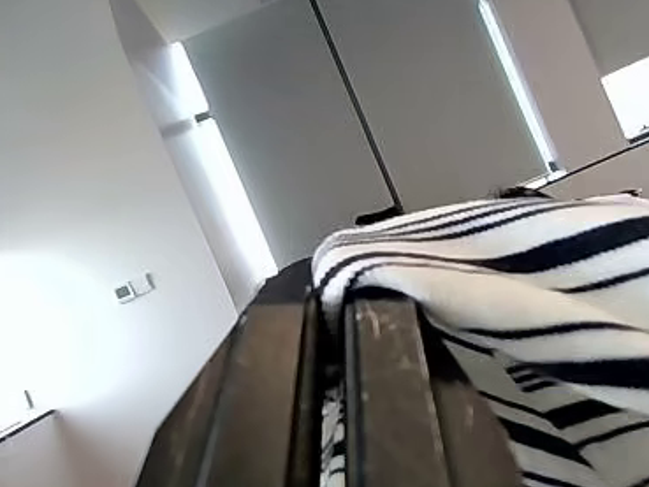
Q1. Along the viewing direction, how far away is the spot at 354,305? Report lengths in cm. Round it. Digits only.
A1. 8

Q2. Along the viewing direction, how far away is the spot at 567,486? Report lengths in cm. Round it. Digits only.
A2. 9

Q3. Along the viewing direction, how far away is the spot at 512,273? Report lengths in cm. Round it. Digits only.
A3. 9

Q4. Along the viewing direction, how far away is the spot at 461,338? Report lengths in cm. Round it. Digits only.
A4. 8

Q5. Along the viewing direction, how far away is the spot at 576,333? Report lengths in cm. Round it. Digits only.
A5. 8

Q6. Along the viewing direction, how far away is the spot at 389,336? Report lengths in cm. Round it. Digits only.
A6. 7

